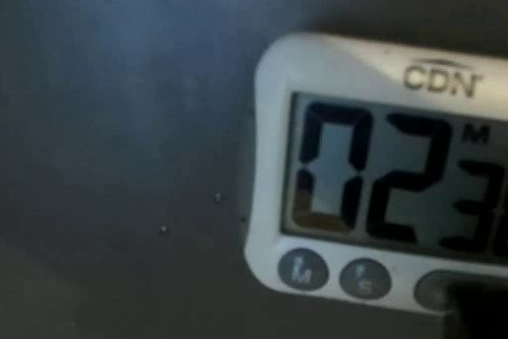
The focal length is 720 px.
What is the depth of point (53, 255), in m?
0.207
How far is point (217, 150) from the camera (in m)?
0.188
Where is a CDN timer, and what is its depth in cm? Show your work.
Position in the image: (349, 57)
Opposite edges: (411, 311), (447, 52)
Size in the image = sqrt((447 - 411)^2 + (311 - 52)^2) = 261 px
True size ≈ 6.0 cm
Distance from the camera = focal length * true size / size in the image = 720 * 6.0 / 261 = 16.6 cm
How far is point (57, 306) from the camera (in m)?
0.214
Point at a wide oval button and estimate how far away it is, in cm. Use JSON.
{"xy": [433, 288], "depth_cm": 17.0}
